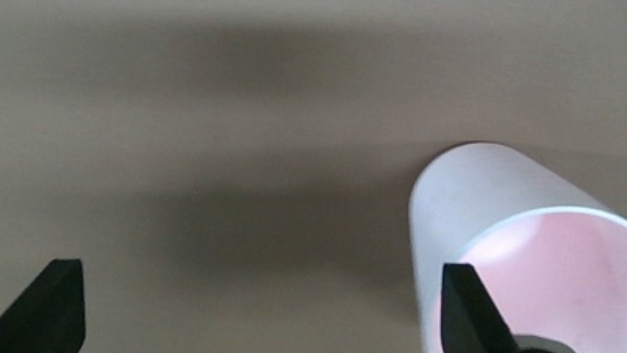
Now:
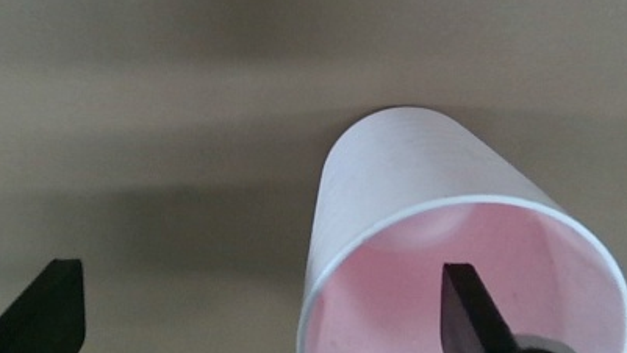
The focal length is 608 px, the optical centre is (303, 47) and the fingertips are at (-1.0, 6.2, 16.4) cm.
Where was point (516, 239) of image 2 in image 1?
[579, 248]
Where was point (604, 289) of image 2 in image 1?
out of view
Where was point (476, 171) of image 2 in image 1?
[544, 190]
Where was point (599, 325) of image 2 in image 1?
out of view
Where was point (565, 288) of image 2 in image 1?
[622, 293]
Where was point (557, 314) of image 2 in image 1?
[614, 319]
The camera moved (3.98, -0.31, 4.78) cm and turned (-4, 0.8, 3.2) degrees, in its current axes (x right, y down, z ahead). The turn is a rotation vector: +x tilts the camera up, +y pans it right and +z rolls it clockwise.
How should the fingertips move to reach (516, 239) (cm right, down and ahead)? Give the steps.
Match in image 1: (579, 248)
Lens distortion: small
With the camera's turn undone = (579, 248) rotated by (4, -0.8, -3.2) degrees = (573, 186)
Parallax in x = 573 - 516 = 57 px
Pixels from centre = 573 - 303 = 270 px
Depth = (focal length * move right - pixels from centre * move ahead) / parallax = (608 * 3.98 - 270 * 4.78) / 57 = (2419.84 - 1290.6) / 57 = 1129.24 / 57 = 19.8 cm
Right of the camera = (x - centre x) * depth / focal length = (516 - 303) * 19.8 / 608 = 6.9 cm
Down from the camera = (y - centre y) * depth / focal length = (239 - 47) * 19.8 / 608 = 6.3 cm
Offset = (right, down, depth) - fingertips = (6.9, 6.3, 19.8) - (-1.0, 6.2, 16.4) = (7.9, 0.1, 3.4) cm
Between the fingers? no
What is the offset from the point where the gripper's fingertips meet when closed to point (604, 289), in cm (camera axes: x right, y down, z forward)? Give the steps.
Match in image 1: out of view, so can't triangulate
Depth by eye ~ 14.5 cm
Right of the camera ~ 7.3 cm
Down from the camera ~ 5.9 cm
Offset = (right, down, depth) - fingertips = (7.3, 5.9, 14.5) - (-1.0, 6.2, 16.4) = (8.3, -0.3, -1.9) cm
Between the fingers? no
